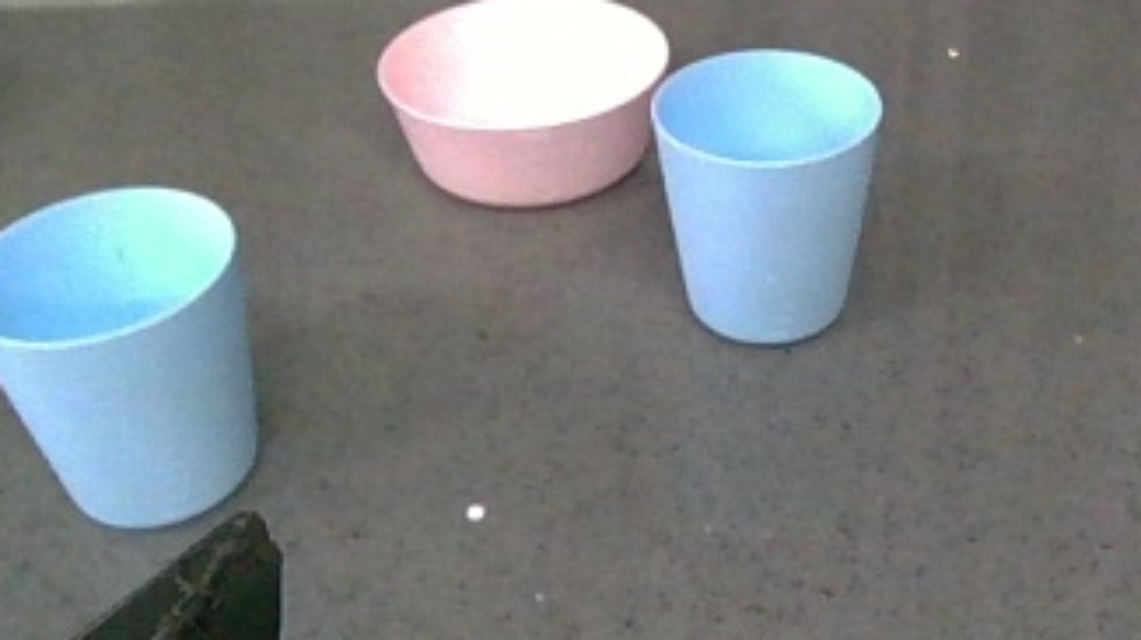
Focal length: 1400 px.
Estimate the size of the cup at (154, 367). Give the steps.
Physical size ≈ 10.2 cm
Edge pixels: (56, 205), (230, 492)
Size in pixels = √((230 − 56)² + (492 − 205)²) = 336 px
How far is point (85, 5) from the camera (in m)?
0.736
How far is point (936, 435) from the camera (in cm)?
45.2
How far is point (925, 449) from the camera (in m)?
0.445
